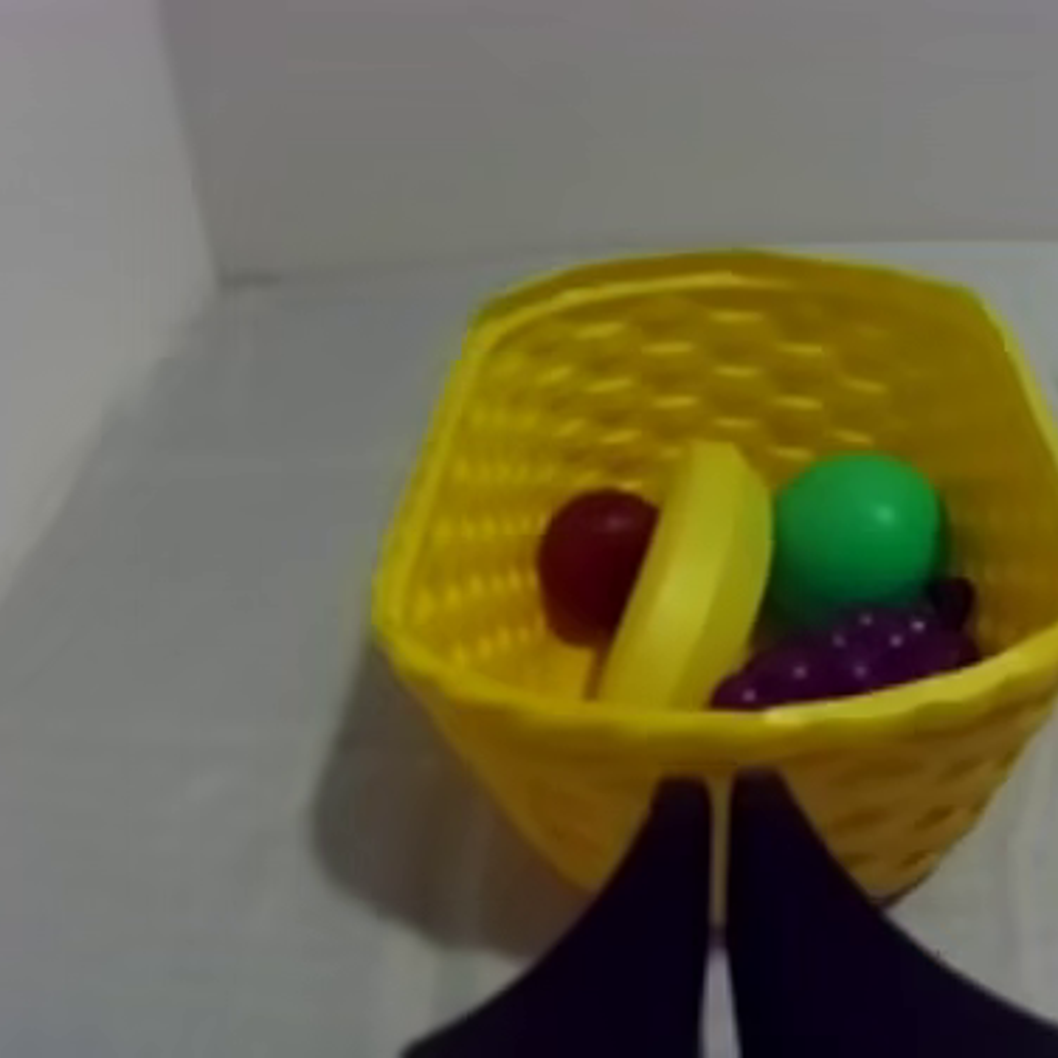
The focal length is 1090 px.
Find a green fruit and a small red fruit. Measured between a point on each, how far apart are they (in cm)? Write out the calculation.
Green fruit: pixel (853, 536), depth ≈ 34.2 cm
Small red fruit: pixel (592, 555), depth ≈ 36.9 cm
Difference in the image plane ≈ 8.5 cm
Depth difference = 36.9 − 34.2 = 2.7 cm
Straight-line distance = √(difference in the image plane² + depth difference²) = √(8.5² + 2.7²) = 8.9 cm
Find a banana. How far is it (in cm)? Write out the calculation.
Pixel: (690, 581)
Opposite edges: (642, 565), (755, 607)
Size in pixels = √((755 − 642)² + (607 − 565)²) = 121 px
Physical size ≈ 3.6 cm
Distance = focal length × physical size / size in pixels = 1090 × 3.6 / 121 = 32.4 cm
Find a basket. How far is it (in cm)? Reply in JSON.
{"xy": [592, 758], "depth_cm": 23.2}
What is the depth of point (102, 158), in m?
0.54
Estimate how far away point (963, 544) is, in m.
0.35
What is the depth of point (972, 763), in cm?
24.4
